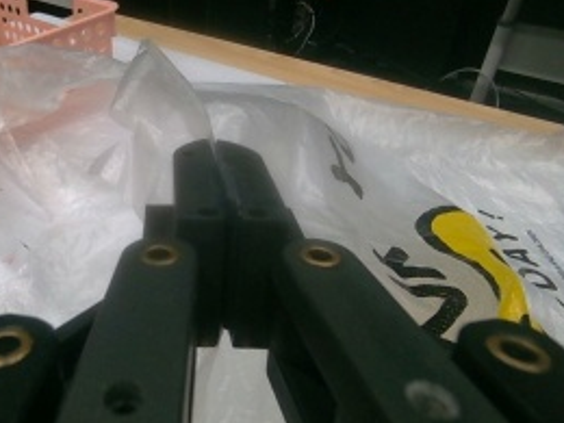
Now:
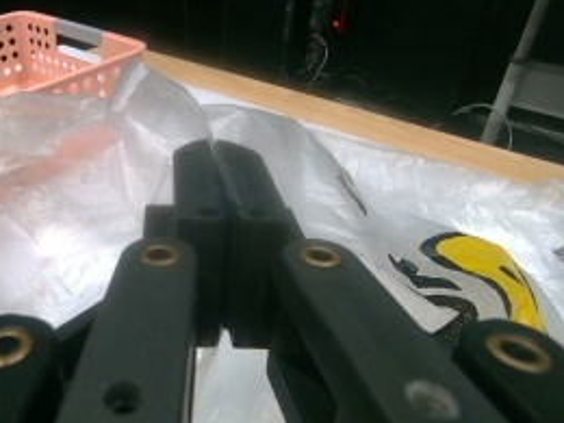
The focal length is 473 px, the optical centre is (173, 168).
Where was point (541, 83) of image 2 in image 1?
[528, 46]
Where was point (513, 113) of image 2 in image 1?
[500, 78]
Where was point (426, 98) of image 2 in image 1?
[414, 64]
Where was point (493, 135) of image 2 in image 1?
[480, 100]
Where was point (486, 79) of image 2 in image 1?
[474, 43]
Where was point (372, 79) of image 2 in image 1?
[359, 46]
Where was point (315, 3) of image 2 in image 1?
out of view
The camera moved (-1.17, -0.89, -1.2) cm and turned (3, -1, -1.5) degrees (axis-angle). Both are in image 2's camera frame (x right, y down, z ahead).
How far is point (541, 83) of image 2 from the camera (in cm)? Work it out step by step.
In image 1: (528, 46)
Lens distortion: small
Without the rotation = (528, 46) rotated by (-3, 1, 1.5) degrees = (540, 80)
Parallax in y = 80 − 83 = -3 px, too small to triangulate
Depth ≈ 134.5 cm
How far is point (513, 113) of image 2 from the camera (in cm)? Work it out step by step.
In image 1: (500, 78)
Lens distortion: small
Without the rotation = (500, 78) rotated by (-3, 1, 1.5) degrees = (512, 111)
Parallax in y = 111 − 113 = -2 px, too small to triangulate
Depth ≈ 143.1 cm
